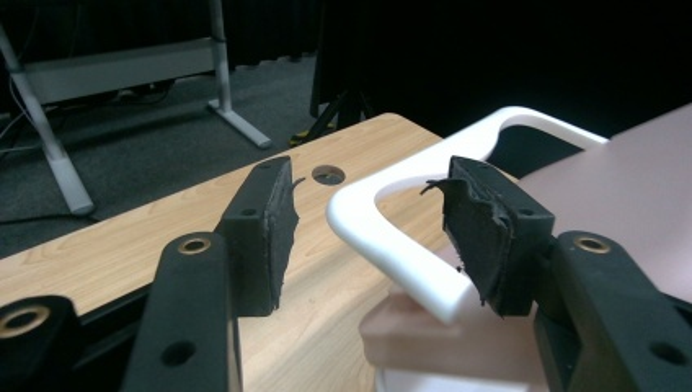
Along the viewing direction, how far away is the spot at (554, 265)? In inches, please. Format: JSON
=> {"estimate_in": 2.8}
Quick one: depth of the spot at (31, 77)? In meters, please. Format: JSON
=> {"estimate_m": 1.252}
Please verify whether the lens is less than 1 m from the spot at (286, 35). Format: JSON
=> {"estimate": false}
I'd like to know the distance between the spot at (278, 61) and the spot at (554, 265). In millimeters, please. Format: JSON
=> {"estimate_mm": 2736}
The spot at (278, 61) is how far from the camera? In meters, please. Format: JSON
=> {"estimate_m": 2.564}
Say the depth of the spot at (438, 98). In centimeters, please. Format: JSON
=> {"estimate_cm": 122.4}
